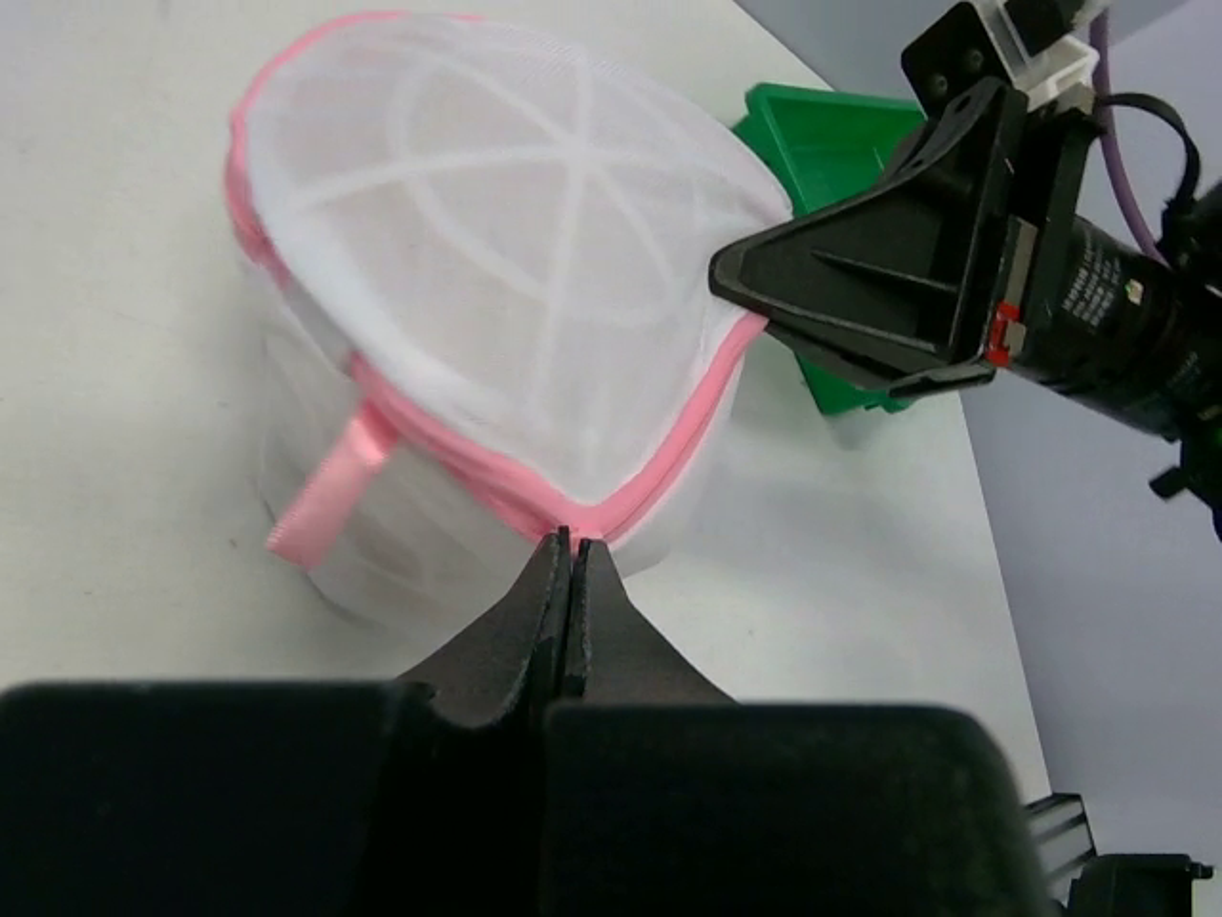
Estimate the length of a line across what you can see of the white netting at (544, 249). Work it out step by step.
Real span ≈ 13.0 cm
Edges: (270, 78), (712, 355)
Span in pixels = √((712 - 270)² + (355 - 78)²) = 522 px
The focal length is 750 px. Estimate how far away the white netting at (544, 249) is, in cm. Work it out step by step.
Depth = focal length · real span / span in pixels = 750 · 13.0 / 522 = 18.7 cm
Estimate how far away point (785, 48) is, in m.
0.71
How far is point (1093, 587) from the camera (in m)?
0.69
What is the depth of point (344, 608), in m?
0.28
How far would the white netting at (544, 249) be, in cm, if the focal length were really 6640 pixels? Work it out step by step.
Depth = focal length · real span / span in pixels = 6640 · 13.0 / 522 = 165.4 cm
